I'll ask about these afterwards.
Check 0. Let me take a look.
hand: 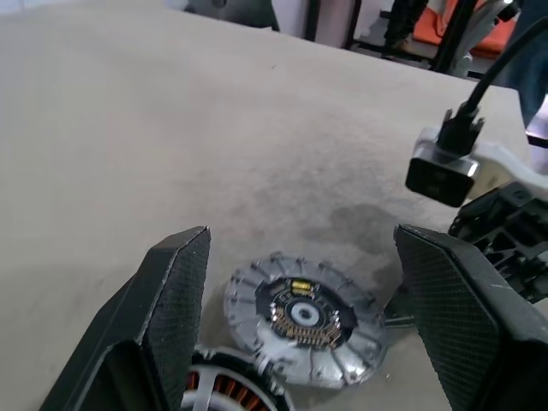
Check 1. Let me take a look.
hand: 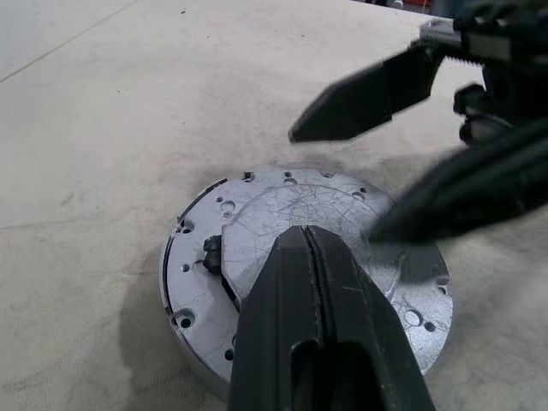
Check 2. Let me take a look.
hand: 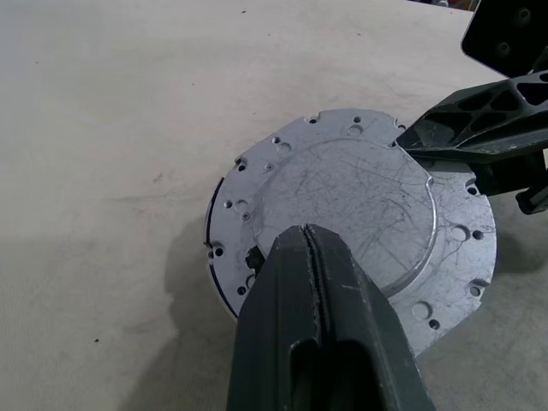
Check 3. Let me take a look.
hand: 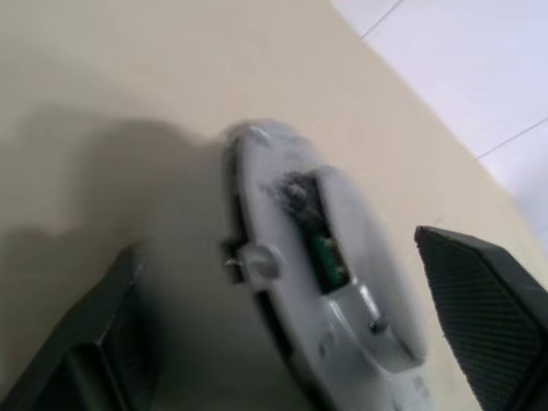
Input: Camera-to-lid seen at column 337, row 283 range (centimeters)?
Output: roughly 7.9 cm
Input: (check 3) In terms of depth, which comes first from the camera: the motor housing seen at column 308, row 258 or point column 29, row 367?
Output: point column 29, row 367
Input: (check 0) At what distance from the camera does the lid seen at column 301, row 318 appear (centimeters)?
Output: roughly 17.2 cm
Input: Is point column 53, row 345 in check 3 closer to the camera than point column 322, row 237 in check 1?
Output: yep
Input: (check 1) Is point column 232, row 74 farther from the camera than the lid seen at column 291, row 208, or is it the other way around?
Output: point column 232, row 74
